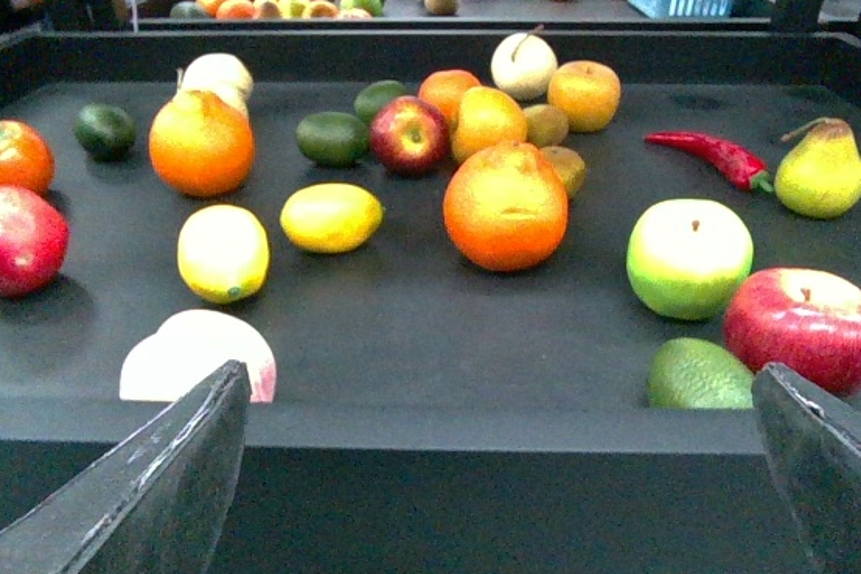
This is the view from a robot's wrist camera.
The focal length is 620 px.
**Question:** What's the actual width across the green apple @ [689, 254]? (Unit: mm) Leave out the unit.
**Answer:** 83

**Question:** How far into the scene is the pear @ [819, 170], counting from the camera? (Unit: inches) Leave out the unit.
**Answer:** 21.6

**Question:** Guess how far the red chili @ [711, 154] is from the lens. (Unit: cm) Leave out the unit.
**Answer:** 66.5

